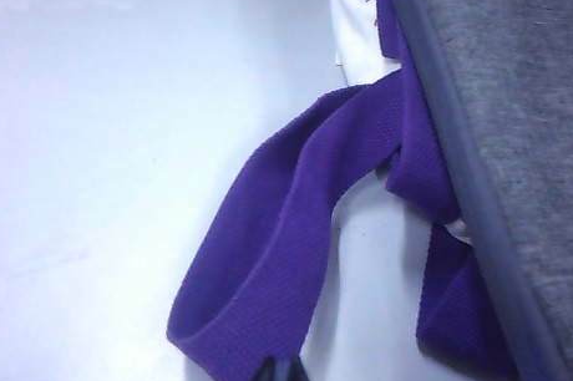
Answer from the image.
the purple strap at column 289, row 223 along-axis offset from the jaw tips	10.6cm.
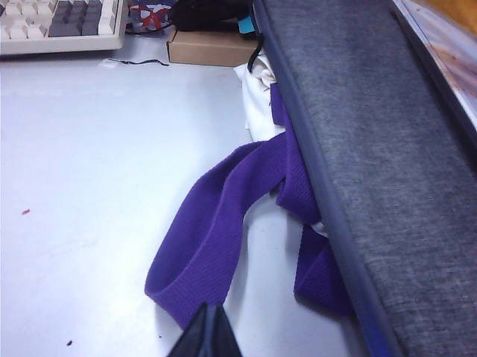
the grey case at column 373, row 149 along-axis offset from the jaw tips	12.6cm.
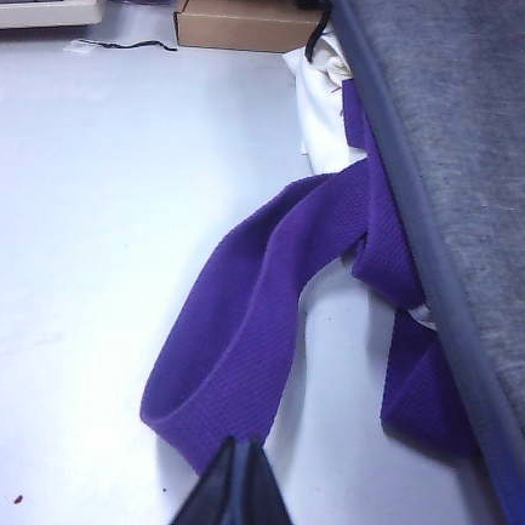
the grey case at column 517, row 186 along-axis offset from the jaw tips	12.7cm.
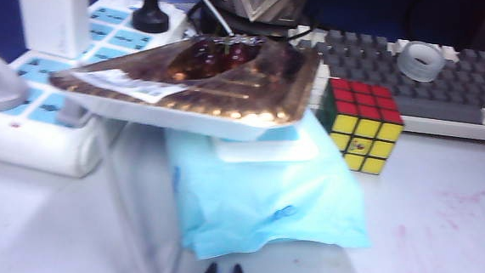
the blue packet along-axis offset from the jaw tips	11.1cm.
